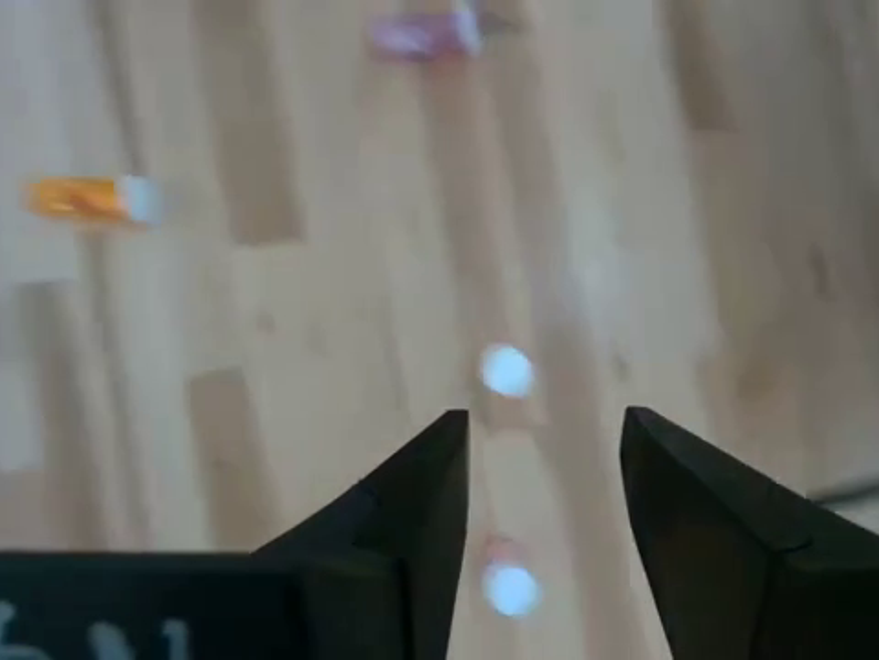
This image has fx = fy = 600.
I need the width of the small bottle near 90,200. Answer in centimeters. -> 2.8 cm
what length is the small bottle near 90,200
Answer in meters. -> 0.076 m
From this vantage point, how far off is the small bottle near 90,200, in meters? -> 0.352 m
